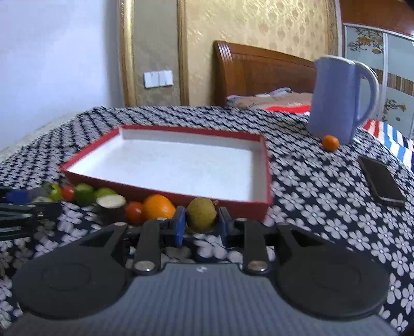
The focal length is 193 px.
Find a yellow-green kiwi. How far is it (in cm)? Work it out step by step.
Pixel: (201, 214)
Edges: (201, 197), (201, 232)
Apparent size = 232 - 197 = 35 px
Physical size: about 2.5 cm
Distance from the camera = focal length * physical size / apparent size = 193 * 2.5 / 35 = 13.8 cm
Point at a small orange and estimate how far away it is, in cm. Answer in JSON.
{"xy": [330, 143], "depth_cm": 36.9}
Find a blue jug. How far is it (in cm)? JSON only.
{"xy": [339, 99], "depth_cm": 38.3}
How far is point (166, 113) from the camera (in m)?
0.640
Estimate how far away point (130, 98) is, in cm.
100.8
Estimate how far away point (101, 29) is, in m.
0.811
